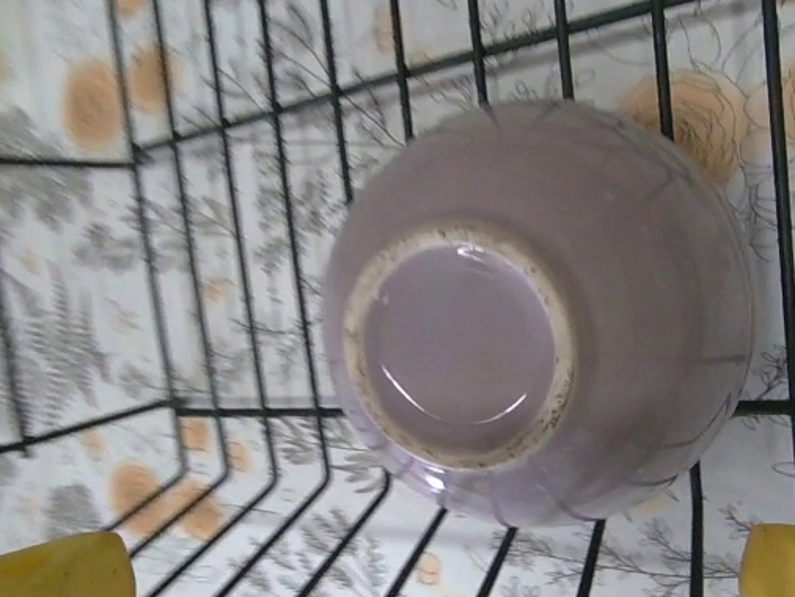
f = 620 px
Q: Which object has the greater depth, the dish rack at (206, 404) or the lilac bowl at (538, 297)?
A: the dish rack
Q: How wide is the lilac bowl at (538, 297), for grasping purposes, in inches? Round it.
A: My estimate is 4 in.
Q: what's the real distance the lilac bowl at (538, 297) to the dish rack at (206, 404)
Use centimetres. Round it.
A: approx 21 cm
